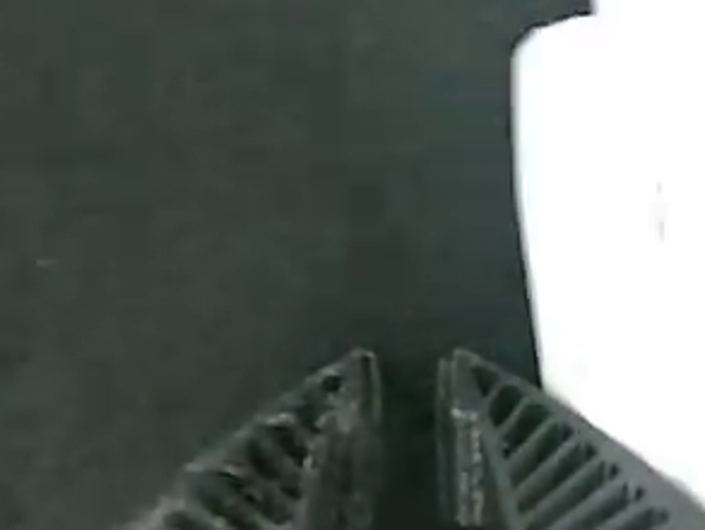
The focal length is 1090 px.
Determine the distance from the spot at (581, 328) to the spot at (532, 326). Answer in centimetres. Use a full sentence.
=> The actual distance between the spot at (581, 328) and the spot at (532, 326) is close to 0.9 centimeters.
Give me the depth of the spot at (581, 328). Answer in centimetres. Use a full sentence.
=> From the viewpoint of this photo, the spot at (581, 328) is 13.2 centimeters away.
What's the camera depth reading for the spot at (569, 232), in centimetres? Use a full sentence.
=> The spot at (569, 232) sits 13.2 centimeters from the camera.
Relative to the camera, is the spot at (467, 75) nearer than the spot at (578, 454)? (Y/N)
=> N
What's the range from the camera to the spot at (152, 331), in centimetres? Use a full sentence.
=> From the lens, the spot at (152, 331) is about 14.2 centimeters away.
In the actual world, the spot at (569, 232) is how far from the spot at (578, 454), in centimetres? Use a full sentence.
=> The actual distance between the spot at (569, 232) and the spot at (578, 454) is close to 3.3 centimeters.
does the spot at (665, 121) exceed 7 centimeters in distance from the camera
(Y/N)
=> Y
